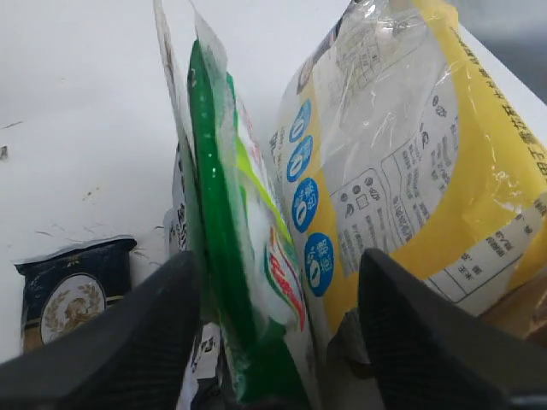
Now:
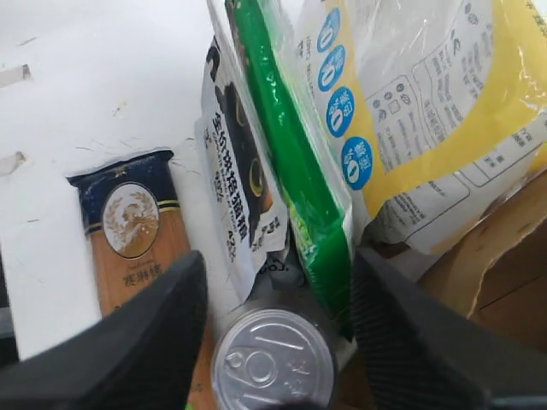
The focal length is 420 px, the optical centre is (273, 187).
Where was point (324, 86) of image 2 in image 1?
[291, 176]
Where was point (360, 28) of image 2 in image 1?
[329, 119]
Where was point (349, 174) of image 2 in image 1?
[312, 277]
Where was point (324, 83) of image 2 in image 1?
[292, 173]
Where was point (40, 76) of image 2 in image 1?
[17, 157]
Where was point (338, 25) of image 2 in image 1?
[308, 116]
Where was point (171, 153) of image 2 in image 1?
[133, 242]
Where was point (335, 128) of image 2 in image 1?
[299, 222]
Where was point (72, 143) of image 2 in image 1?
[32, 226]
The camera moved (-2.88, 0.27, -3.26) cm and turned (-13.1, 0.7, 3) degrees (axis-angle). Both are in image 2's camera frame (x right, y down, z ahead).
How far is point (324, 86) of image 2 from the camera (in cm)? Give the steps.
Match in image 1: (291, 176)
Lens distortion: small
Without the rotation = (291, 176) rotated by (13.1, -0.7, -3) degrees = (283, 77)
Parallax in x = 283 - 324 = -41 px
Pixels from centre = 283 - 273 = 10 px
Depth = (focal length * move right - pixels from centre * move ahead) / parallax = (420 * (-2.88) - 10 * (-3.26)) / (-41) = (-1209.6 - (-32.6)) / (-41) = -1177 / (-41) = 28.7 cm
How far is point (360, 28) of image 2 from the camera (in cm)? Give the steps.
Match in image 1: (329, 119)
Lens distortion: small
Without the rotation = (329, 119) rotated by (13.1, -0.7, -3) degrees = (321, 12)
Parallax in x = 321 - 360 = -39 px
Pixels from centre = 321 - 273 = 48 px
Depth = (focal length * move right - pixels from centre * move ahead) / parallax = (420 * (-2.88) - 48 * (-3.26)) / (-39) = (-1209.6 - (-156.48)) / (-39) = -1053.12 / (-39) = 27.0 cm
